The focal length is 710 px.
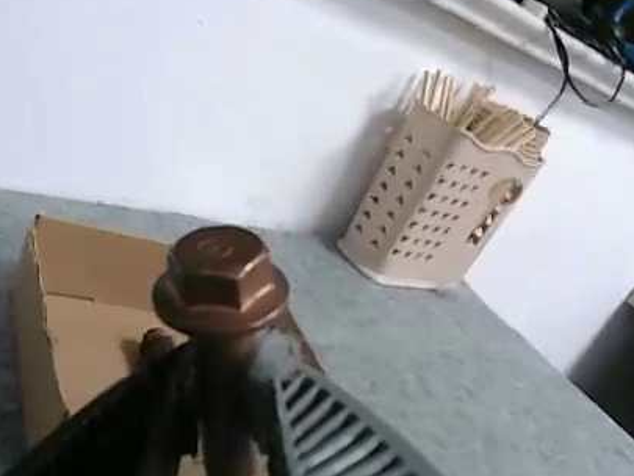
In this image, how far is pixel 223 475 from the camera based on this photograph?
0.397 feet

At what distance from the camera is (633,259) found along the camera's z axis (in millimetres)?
1154

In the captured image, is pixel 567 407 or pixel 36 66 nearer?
pixel 36 66

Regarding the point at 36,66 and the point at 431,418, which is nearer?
the point at 36,66

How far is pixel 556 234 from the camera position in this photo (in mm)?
972

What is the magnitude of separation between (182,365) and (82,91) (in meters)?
0.41

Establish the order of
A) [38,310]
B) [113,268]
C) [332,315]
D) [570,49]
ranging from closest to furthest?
[38,310] < [113,268] < [332,315] < [570,49]

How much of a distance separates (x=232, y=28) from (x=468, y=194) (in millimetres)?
292

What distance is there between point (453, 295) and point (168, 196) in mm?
327

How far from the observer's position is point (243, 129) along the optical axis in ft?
1.91

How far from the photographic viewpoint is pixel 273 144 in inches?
24.11

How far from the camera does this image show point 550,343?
1.17 metres

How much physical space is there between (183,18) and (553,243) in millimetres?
654

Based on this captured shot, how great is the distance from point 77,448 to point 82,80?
420mm

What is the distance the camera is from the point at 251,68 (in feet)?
1.82

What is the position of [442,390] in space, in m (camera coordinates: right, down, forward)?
(0.095, 0.116, 0.548)

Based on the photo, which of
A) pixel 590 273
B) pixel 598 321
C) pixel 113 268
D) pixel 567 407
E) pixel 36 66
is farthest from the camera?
pixel 598 321

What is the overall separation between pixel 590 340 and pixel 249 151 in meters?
0.87

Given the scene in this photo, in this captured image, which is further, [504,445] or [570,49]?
[570,49]

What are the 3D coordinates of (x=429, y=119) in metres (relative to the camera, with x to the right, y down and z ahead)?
(0.102, -0.108, 0.662)

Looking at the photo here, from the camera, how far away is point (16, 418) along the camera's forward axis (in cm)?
31.5

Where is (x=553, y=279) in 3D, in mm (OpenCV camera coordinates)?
(333, 59, 1041)

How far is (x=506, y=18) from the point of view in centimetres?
65.9
